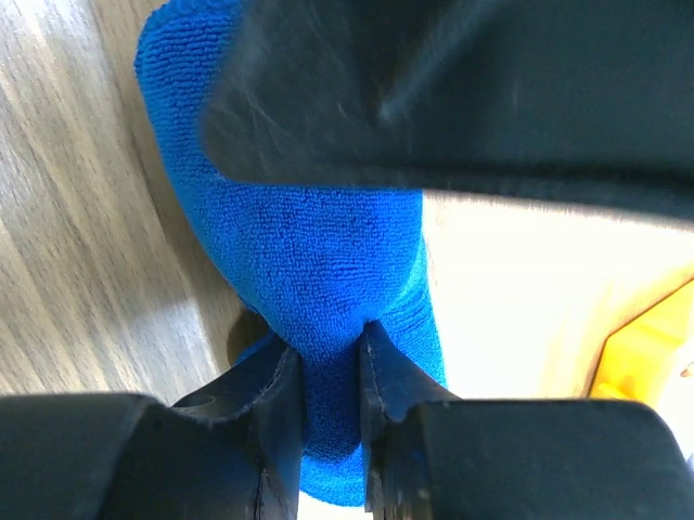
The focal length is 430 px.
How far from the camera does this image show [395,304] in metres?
0.127

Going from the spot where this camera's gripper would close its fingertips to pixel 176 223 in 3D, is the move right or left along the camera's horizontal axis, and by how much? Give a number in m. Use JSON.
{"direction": "left", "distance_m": 0.048}

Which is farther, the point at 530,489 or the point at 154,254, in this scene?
the point at 154,254

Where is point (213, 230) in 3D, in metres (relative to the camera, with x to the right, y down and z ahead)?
(-0.033, -0.008, 0.104)

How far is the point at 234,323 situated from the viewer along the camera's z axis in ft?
0.523

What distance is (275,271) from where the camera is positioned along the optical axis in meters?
0.104

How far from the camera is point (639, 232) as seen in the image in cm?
35.5

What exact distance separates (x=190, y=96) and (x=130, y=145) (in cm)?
3.6

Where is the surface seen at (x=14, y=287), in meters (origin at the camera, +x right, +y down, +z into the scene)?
(-0.091, 0.007, 0.115)

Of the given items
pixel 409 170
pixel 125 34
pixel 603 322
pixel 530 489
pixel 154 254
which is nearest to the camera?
pixel 530 489

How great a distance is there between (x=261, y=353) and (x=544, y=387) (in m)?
0.336

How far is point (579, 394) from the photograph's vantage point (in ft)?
1.408

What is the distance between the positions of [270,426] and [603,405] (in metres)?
0.045

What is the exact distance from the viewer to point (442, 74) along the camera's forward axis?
0.163 ft

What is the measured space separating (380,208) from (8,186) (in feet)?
0.305

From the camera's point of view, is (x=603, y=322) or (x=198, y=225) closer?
(x=198, y=225)

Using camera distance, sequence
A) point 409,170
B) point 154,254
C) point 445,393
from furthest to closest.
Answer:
point 154,254
point 445,393
point 409,170

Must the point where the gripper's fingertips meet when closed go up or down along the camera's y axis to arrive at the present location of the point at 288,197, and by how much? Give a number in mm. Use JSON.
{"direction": "up", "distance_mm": 34}

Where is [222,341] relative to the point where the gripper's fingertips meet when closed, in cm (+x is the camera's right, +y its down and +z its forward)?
(-4.2, 1.0, 1.0)

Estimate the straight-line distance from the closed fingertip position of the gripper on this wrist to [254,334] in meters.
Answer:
0.037

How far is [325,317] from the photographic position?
0.356 ft

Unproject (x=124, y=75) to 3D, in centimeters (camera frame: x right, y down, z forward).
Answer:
(-5.8, -4.9, 11.0)

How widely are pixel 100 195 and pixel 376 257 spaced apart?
78mm

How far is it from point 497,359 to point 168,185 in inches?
9.61

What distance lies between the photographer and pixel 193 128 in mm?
95

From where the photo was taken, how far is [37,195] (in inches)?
4.31

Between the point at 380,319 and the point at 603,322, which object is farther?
the point at 603,322
